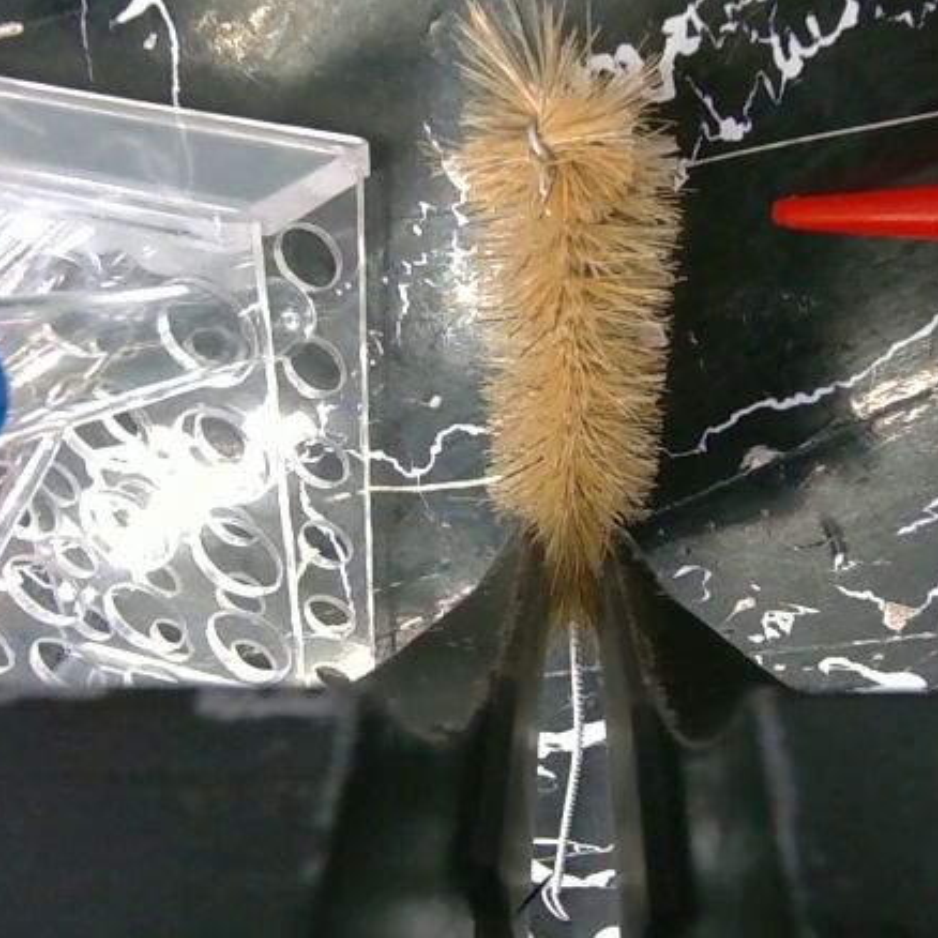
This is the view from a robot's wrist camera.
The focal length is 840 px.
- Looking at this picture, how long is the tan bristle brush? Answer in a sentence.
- The true length of the tan bristle brush, not its pixel size, is 3.6 inches.
